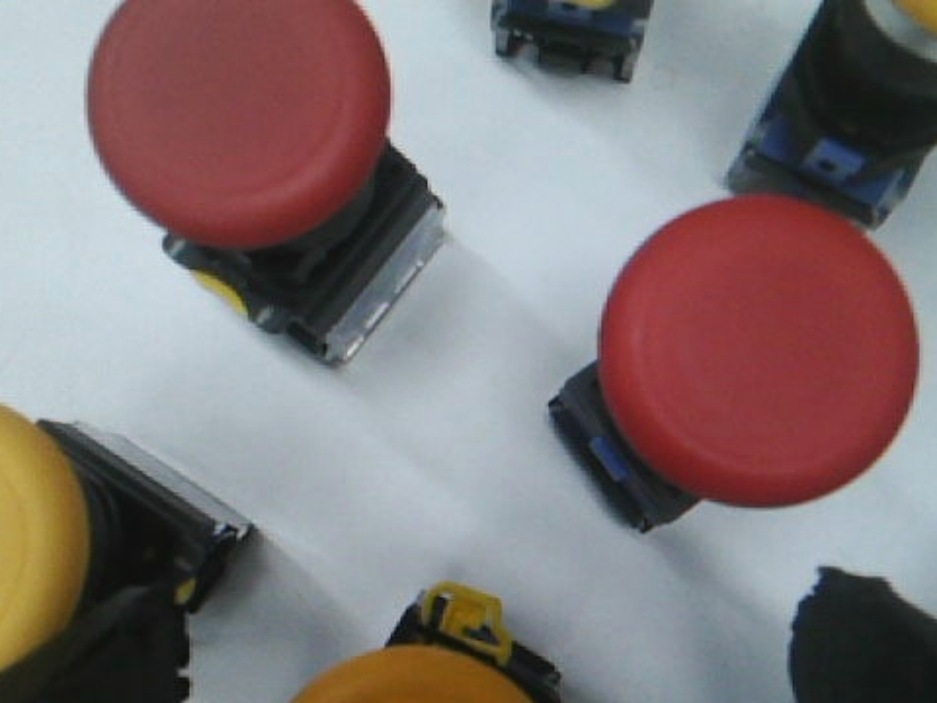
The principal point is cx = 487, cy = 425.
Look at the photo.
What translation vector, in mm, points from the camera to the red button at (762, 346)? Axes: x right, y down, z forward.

(33, -9, 114)

